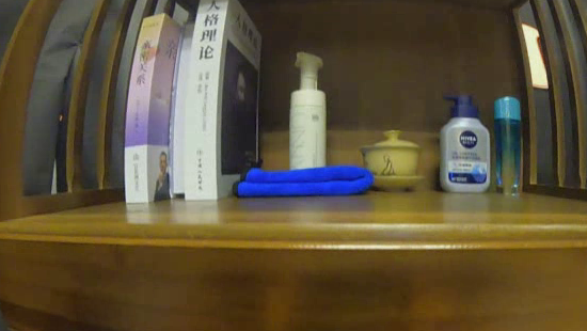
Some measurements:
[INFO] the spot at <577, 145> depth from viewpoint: 31cm
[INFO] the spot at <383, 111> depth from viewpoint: 51cm
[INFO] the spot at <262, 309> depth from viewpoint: 15cm
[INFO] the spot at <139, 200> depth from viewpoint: 34cm
